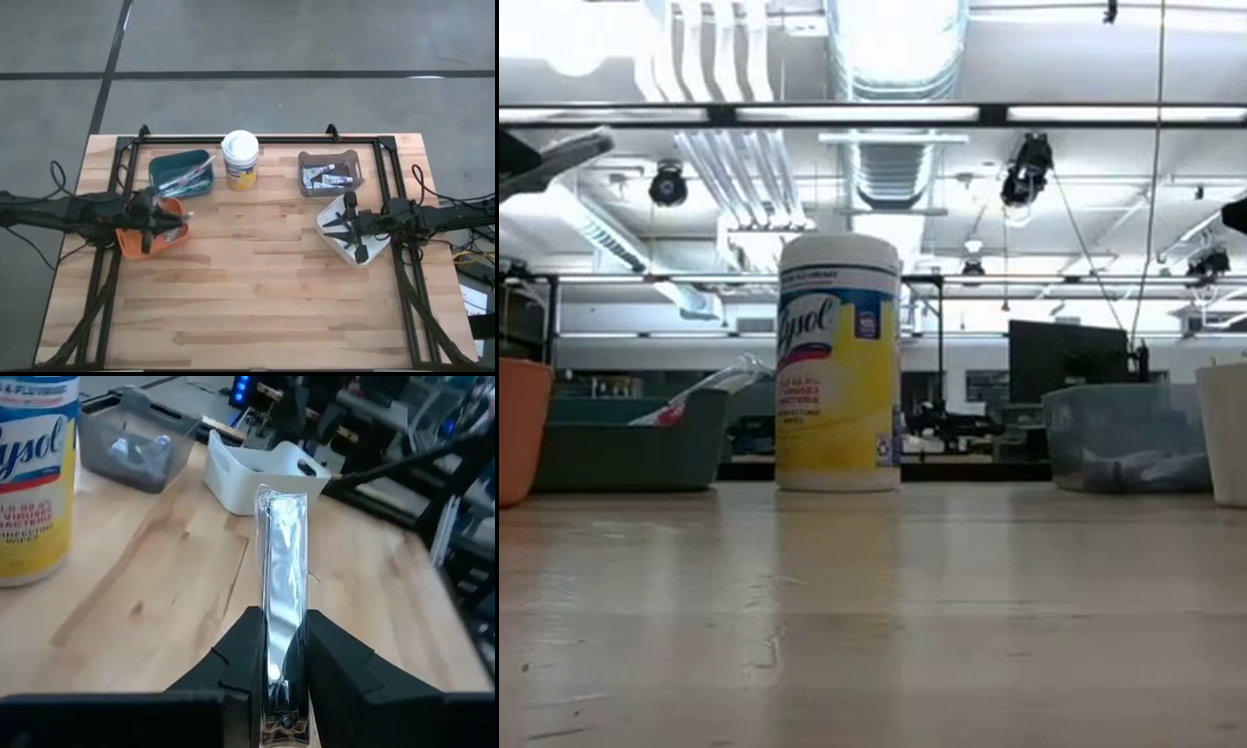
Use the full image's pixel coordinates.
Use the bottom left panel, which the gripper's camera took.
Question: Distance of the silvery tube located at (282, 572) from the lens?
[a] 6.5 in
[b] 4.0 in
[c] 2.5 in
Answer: b

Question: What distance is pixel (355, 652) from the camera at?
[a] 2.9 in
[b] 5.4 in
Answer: a

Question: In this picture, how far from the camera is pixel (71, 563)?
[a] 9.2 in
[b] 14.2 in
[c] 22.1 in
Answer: b

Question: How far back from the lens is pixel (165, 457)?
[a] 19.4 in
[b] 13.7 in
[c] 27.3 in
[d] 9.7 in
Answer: a

